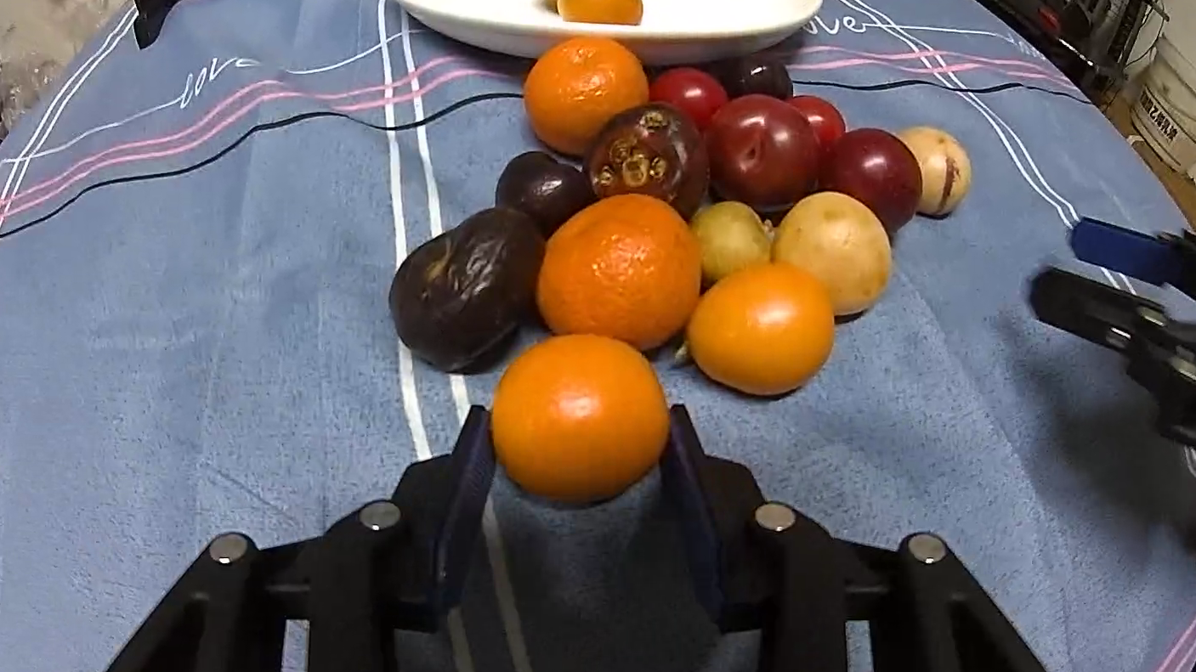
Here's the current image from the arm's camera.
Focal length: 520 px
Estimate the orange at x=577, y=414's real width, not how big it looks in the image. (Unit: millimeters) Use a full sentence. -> A grasp on the orange at x=577, y=414 requires a jaw opening of about 36 millimeters.
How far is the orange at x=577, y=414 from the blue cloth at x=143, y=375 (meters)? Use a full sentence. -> Between the orange at x=577, y=414 and the blue cloth at x=143, y=375, the distance is 0.151 meters.
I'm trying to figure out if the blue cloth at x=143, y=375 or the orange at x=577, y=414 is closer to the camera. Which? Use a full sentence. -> Of the blue cloth at x=143, y=375 and the orange at x=577, y=414, the shallower in depth is the orange.
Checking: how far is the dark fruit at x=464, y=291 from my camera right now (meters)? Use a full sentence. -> Relative to the camera, the dark fruit at x=464, y=291 sits at a depth of 0.122 meters.
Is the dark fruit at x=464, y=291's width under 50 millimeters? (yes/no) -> Yes.
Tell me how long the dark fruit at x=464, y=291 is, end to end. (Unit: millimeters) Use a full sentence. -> Measured along its longest side, the dark fruit at x=464, y=291 is about 45 millimeters.
